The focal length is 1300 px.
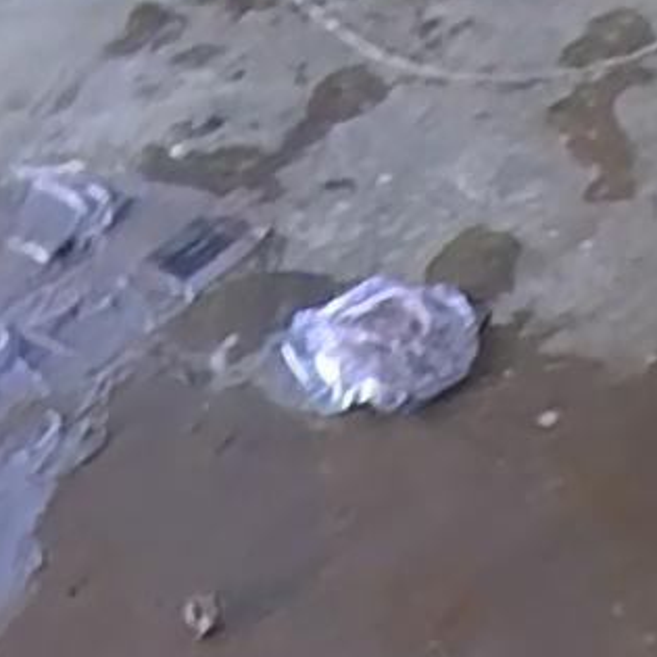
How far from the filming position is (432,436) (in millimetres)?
1244

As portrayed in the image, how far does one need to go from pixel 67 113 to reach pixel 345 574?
0.902 metres

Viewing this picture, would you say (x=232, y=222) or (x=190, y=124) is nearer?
(x=232, y=222)

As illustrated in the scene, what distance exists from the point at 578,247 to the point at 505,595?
51.3 cm

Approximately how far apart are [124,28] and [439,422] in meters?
1.049

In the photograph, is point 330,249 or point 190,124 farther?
point 190,124

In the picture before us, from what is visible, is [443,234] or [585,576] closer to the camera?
[585,576]

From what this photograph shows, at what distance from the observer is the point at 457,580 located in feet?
3.635

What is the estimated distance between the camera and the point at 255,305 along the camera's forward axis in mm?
1440

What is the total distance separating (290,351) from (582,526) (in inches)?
14.52

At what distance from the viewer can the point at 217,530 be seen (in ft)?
3.820

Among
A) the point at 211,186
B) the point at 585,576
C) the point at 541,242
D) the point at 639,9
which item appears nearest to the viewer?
the point at 585,576

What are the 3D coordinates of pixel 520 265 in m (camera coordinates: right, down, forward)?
(0.214, -0.070, 1.445)

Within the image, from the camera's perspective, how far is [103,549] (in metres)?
1.161

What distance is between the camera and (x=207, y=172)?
1.658 metres

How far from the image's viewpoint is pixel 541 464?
1.205m

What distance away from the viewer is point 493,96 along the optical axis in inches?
68.63

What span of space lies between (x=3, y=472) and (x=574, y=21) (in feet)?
3.834

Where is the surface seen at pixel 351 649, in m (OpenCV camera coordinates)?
(0.019, 0.259, 1.064)

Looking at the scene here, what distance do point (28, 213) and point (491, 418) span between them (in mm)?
679

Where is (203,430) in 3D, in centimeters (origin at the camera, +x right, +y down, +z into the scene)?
(-12.4, 10.1, 129.2)

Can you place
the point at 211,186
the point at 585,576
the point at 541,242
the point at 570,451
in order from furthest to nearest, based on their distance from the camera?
1. the point at 211,186
2. the point at 541,242
3. the point at 570,451
4. the point at 585,576

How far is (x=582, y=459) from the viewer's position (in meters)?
1.206
